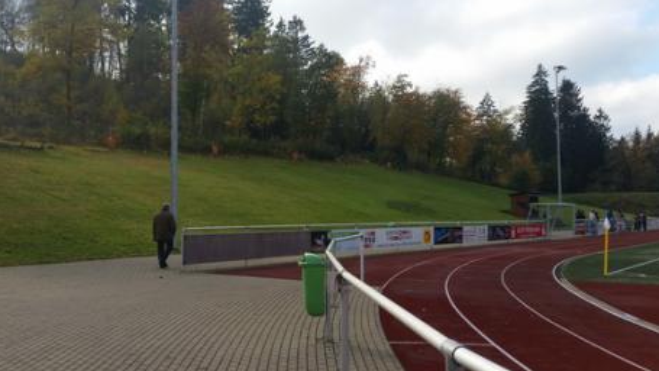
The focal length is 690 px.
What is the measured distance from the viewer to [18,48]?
6822cm

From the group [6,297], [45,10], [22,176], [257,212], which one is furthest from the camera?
[45,10]

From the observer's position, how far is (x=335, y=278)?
793cm

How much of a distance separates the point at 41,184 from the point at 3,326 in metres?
22.9

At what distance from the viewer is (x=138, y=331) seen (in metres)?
10.1

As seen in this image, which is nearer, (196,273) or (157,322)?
(157,322)

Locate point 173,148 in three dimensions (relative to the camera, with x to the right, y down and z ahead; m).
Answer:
(-5.29, -1.25, 22.99)

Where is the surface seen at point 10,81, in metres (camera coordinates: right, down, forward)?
(-24.01, -7.79, 50.38)

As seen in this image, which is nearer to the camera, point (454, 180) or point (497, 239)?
point (497, 239)

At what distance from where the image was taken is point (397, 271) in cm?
2140

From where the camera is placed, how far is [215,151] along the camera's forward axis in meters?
55.6

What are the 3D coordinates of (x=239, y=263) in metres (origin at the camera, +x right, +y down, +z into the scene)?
(-2.97, 2.56, 22.65)

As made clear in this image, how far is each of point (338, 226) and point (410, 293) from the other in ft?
45.2

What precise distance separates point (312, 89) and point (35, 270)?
52363 millimetres

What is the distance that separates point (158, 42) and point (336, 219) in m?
30.6

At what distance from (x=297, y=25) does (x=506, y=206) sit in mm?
28971

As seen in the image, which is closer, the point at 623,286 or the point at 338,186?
the point at 623,286

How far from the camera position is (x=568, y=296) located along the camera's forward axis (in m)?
16.5

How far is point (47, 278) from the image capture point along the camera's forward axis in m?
17.1

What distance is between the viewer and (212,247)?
20531 mm

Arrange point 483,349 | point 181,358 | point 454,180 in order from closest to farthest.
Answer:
point 181,358
point 483,349
point 454,180

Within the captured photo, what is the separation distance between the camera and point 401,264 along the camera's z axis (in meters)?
24.0

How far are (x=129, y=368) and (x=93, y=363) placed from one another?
577 millimetres
